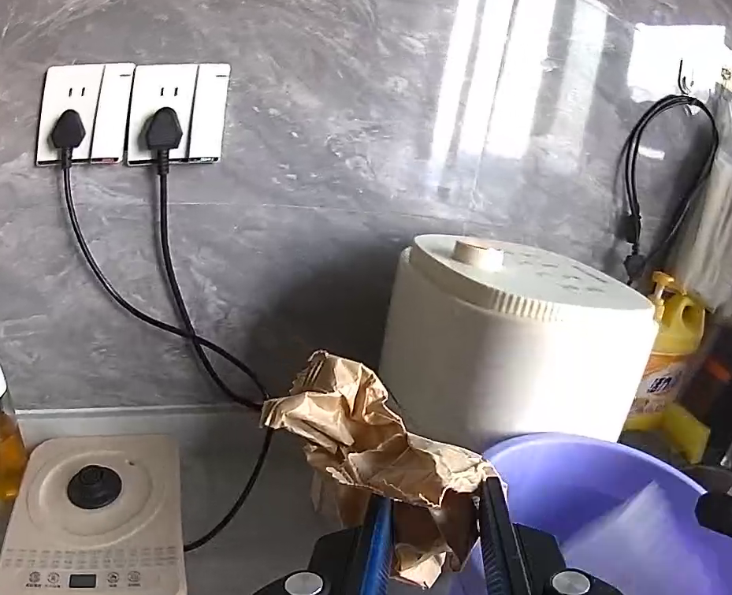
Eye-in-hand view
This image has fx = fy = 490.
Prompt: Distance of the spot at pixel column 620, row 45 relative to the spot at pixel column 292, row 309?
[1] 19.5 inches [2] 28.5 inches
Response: [1] 19.5 inches

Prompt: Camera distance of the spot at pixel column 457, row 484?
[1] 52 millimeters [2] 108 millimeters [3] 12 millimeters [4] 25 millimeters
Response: [2] 108 millimeters

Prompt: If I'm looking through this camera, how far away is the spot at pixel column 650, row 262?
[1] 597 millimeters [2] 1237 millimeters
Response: [1] 597 millimeters

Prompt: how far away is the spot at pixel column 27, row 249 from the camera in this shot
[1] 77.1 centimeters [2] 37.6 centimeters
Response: [2] 37.6 centimeters

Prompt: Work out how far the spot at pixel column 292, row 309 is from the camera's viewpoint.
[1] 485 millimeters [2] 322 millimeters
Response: [1] 485 millimeters

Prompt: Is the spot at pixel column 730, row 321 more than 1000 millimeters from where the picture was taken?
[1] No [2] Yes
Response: [1] No

